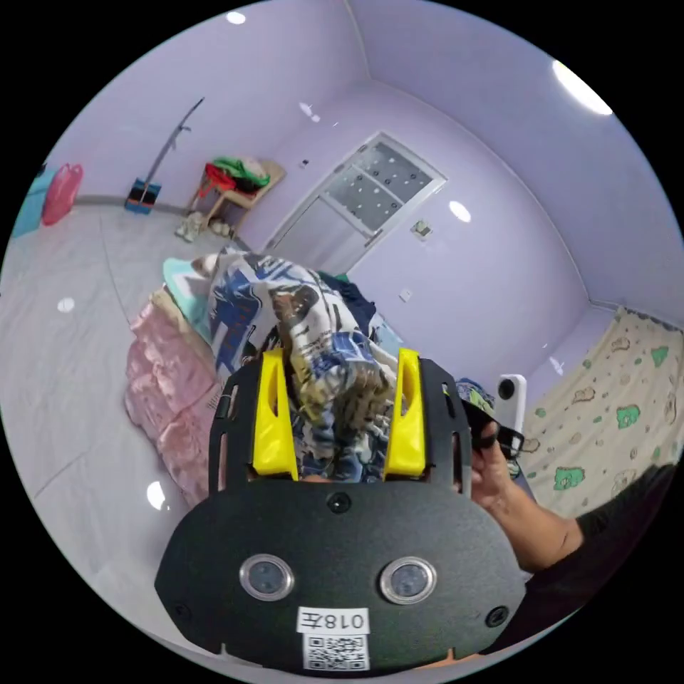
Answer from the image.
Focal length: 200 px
Operator: For the point at <403, 192> and the point at <280, 199>, whose distance to the camera is larger? Tell me briefly.
Robot: The point at <280, 199> is the more distant one.
Operator: I want to know how far the point at <309, 262> is from the camera. Answer in meters. Tell me briefly.
Robot: Somewhere near 2.03 m.
Operator: Give an estimate of the distance between the point at <379, 201> and the point at <280, 199>. Answer in meters. Tell me briefly.
Robot: Roughly 1.13 m.
Operator: Tell me how far it is between the point at <403, 213> and the point at <514, 325>. Answer in meters. Tell me briefly.
Robot: It comes to 1.64 m.
Operator: Quick one: depth of the point at <403, 213> in meters? Tell me briefly.
Robot: I'd estimate 1.68 m.
Operator: what's the real distance the point at <403, 192> to the point at <376, 185>
Answer in meters. Tell me briefly.
Robot: Straight line: 0.29 m.
Operator: The point at <376, 185> is less than 0.8 m from camera, true? Write 1 for yes and 0 for no.
Robot: 0
